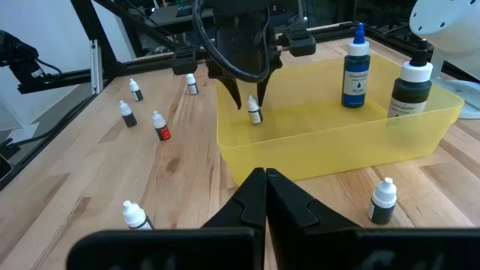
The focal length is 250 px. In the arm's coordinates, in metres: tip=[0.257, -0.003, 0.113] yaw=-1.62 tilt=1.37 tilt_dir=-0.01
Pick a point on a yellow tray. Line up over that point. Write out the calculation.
Yellow tray: pixel (338, 142)
Spot straight below the gripper: below the picture
Gap right in the picture ≈ 0.075 m
Gap up in the picture ≈ 0.124 m
Picture right, in the arm's axes = (cos(yaw), sin(yaw)) = (cos(-1.62), sin(-1.62)) = (-0.049, -0.999)
Picture up, in the arm's axes = (-sin(yaw), cos(yaw)) = (0.999, -0.049)
Move = gap right × picture right + gap up × picture up = 0.075 × (-0.049, -0.999) + 0.124 × (0.999, -0.049) = (0.120, -0.081) m
New position = tip + move = (0.257, -0.003) + (0.120, -0.081) = (0.377, -0.084) m
Distance to move = √(0.120² + (-0.081)²) = 0.145 m
Lined up before moving (within 0.02 m)? 0.145 ≥ 0.02, so no
